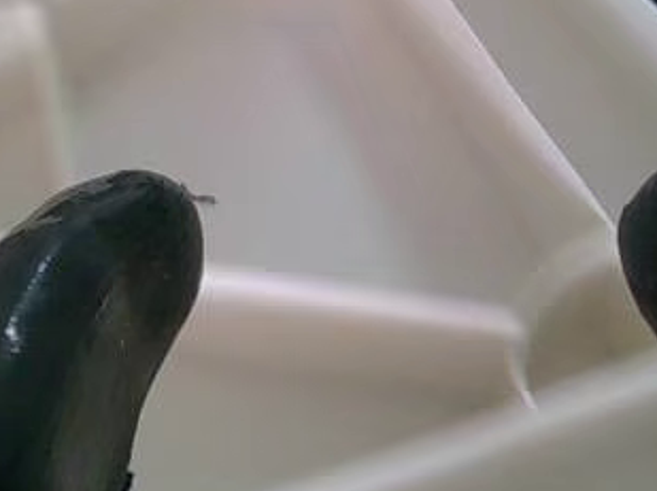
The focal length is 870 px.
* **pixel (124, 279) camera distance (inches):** 3
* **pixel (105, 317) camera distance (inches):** 3
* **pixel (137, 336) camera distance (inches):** 3
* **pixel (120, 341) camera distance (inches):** 3
